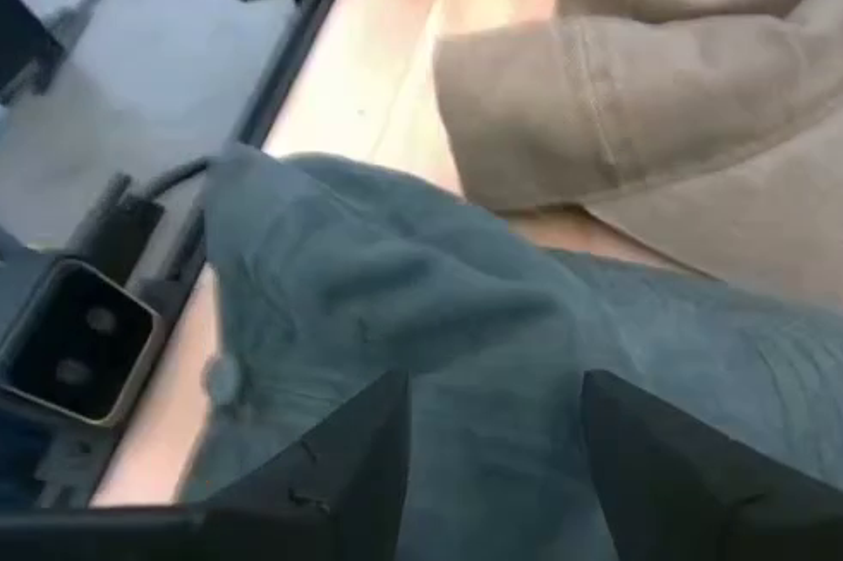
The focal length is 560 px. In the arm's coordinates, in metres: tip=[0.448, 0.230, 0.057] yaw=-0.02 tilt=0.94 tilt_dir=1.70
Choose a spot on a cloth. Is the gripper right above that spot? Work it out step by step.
Cloth: at (378, 277)
Spot straight below the gripper: (507, 412)
Error right in the picture ≈ -0.028 m
Error up in the picture ≈ 0.031 m
Picture right, in the arm's axes = (cos(yaw), sin(yaw)) = (cos(-0.02), sin(-0.02)) = (1.000, -0.020)
Picture up, in the arm's axes = (-sin(yaw), cos(yaw)) = (0.020, 1.000)
Move = error right × picture right + error up × picture up = -0.028 × (1.000, -0.020) + 0.031 × (0.020, 1.000) = (-0.027, 0.032) m
Goal = tip + move = (0.448, 0.230) + (-0.027, 0.032) = (0.421, 0.262) m
Length of the move = √((-0.027)² + 0.032²) = 0.042 m
Lined up (within 0.02 m)? 0.042 ≥ 0.02, so no
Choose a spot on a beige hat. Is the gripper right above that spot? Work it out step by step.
Beige hat: at (775, 134)
Spot straight below the gripper: (507, 412)
Error right in the picture ≈ 0.079 m
Error up in the picture ≈ 0.081 m
Picture right, in the arm's axes = (cos(yaw), sin(yaw)) = (cos(-0.02), sin(-0.02)) = (1.000, -0.020)
Picture up, in the arm's axes = (-sin(yaw), cos(yaw)) = (0.020, 1.000)
Move = error right × picture right + error up × picture up = 0.079 × (1.000, -0.020) + 0.081 × (0.020, 1.000) = (0.081, 0.079) m
Goal = tip + move = (0.448, 0.230) + (0.081, 0.079) = (0.529, 0.309) m
Length of the move = √(0.081² + 0.079²) = 0.113 m
Lined up (within 0.02 m)? 0.113 ≥ 0.02, so no
